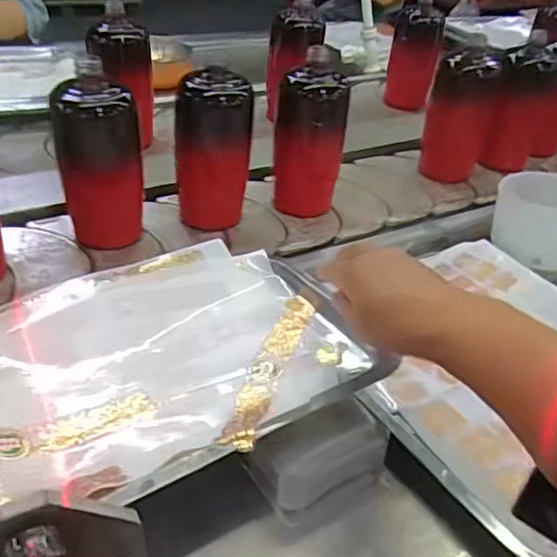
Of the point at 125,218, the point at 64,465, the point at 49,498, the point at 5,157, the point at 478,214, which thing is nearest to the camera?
the point at 49,498

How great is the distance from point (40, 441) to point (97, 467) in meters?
0.043

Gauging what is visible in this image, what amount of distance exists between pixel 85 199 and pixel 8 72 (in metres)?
0.552

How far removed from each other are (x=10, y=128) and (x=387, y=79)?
2.169ft

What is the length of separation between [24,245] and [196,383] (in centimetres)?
29.3

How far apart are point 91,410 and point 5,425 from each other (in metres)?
0.055

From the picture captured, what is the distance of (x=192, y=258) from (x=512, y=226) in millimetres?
410

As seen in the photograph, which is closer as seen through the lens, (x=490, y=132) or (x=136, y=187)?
(x=136, y=187)

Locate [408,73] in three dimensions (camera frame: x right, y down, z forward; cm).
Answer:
(23.8, -37.4, 106.8)

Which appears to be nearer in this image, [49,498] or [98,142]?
[49,498]

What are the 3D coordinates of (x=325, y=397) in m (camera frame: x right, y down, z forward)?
(0.033, 0.083, 0.408)

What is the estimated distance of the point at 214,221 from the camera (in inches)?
26.43

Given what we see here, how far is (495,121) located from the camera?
85.3 centimetres

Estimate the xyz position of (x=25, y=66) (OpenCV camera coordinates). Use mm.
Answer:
(-438, -367, 1010)

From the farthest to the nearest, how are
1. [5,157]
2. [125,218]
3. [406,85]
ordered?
[406,85]
[5,157]
[125,218]

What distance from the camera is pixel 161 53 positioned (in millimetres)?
1177

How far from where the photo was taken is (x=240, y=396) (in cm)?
42.7

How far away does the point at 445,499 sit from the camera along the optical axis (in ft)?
1.350

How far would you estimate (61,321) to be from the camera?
1.559 feet

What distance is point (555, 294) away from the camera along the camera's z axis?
0.608 m

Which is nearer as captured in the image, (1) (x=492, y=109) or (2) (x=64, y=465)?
(2) (x=64, y=465)

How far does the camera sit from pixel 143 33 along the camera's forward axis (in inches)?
30.21

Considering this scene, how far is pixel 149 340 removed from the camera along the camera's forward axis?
477 millimetres
